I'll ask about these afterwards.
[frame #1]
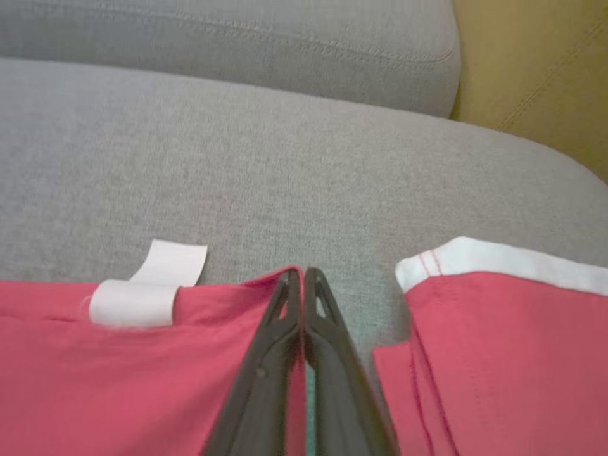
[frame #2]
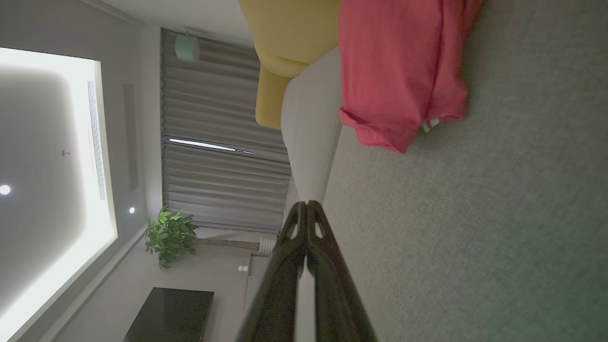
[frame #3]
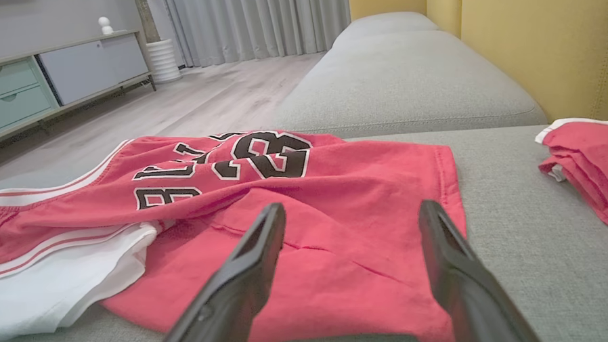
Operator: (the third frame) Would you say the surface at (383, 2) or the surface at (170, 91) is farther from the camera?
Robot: The surface at (170, 91).
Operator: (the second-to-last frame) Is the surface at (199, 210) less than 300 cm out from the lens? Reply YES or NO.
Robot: NO.
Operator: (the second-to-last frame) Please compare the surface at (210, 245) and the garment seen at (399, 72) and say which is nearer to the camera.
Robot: The garment seen at (399, 72).
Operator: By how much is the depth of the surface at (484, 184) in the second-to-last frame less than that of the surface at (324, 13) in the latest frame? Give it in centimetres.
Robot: 331.5 cm.
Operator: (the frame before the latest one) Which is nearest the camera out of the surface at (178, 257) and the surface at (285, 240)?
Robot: The surface at (285, 240).
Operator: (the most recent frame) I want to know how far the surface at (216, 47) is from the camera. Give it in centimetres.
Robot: 389.1 cm.
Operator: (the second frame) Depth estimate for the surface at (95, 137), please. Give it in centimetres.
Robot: 247.7 cm.
